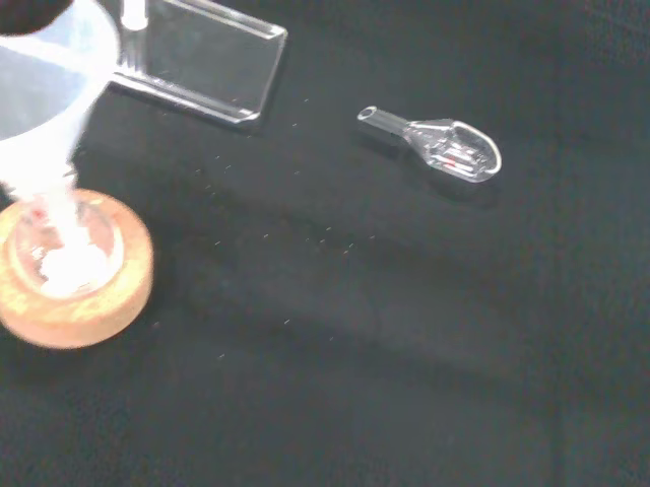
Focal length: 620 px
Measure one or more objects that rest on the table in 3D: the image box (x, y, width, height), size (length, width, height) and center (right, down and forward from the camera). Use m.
1. clear glass scoop: [358, 107, 144, 76]; [0.107, 0.031, 0.021]; [0.077, -0.076, 0.450] m

